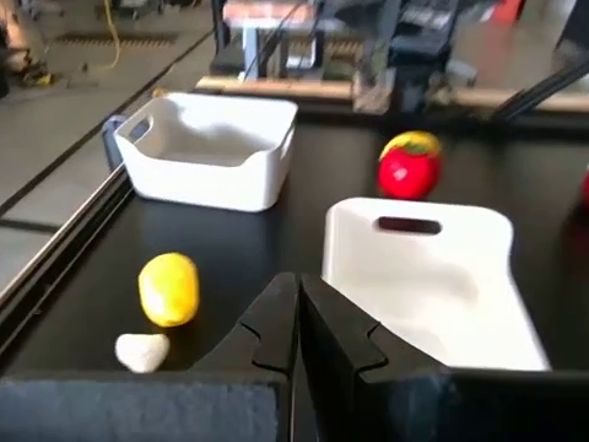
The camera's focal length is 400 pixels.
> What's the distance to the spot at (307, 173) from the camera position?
0.533 m or so.
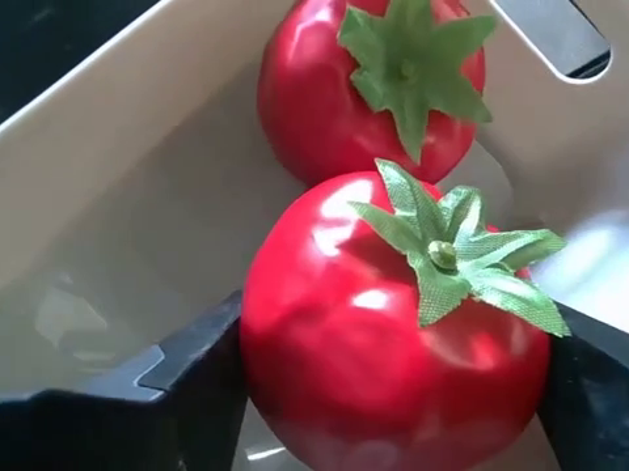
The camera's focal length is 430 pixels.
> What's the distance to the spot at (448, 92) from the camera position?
0.111 m or so.
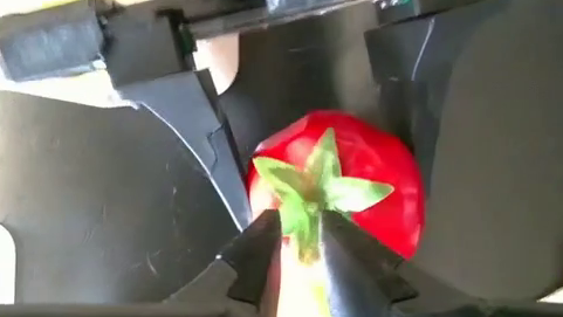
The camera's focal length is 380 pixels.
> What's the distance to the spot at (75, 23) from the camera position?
0.103 m or so.
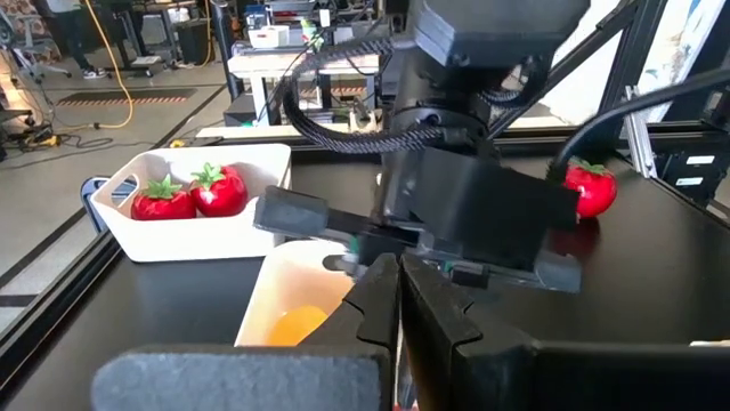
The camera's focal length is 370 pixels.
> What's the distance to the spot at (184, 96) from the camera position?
4.097 m or so.
